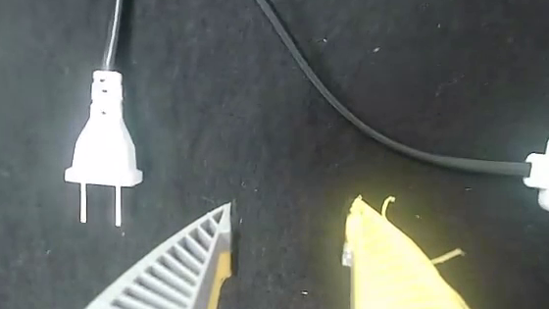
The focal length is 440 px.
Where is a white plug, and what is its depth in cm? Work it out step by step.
Position in the image: (103, 160)
Edges: (77, 140), (135, 157)
Size in pixels = √((135 − 77)² + (157 − 140)²) = 60 px
Physical size ≈ 2.0 cm
Depth = focal length × physical size / size in pixels = 440 × 2.0 / 60 = 14.7 cm
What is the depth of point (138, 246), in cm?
16.7
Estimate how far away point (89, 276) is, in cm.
16.9
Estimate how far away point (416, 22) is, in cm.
16.1
